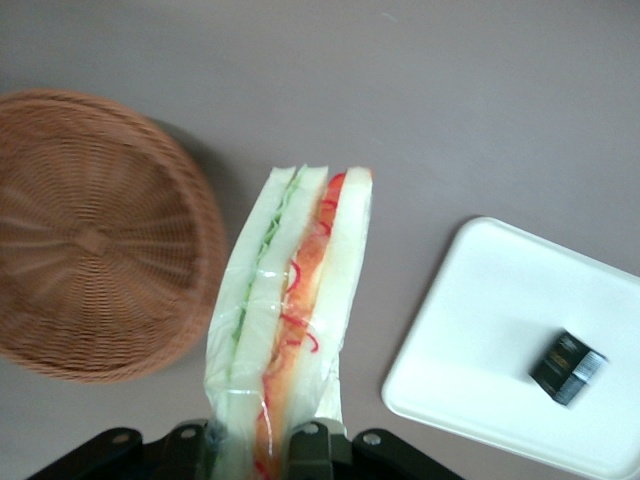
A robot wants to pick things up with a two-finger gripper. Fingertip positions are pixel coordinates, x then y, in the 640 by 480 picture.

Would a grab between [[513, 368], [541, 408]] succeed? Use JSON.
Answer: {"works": false, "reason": "slips"}

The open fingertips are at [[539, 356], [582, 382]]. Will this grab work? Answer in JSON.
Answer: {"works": true}

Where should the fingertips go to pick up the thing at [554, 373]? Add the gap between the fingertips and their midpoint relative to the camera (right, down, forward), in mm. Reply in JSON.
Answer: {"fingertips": [[539, 392], [584, 335]], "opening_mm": 85, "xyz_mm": [282, 142, 456]}

